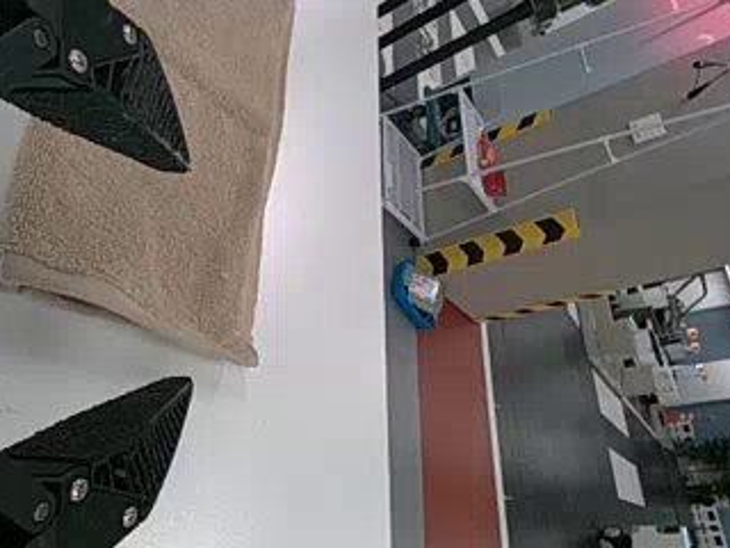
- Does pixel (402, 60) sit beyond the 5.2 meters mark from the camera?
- nope
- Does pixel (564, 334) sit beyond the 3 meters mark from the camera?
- yep
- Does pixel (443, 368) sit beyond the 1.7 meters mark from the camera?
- yep
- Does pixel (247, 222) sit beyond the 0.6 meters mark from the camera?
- nope
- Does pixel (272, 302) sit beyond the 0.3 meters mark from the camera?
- yep
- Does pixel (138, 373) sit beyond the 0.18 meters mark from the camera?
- yep
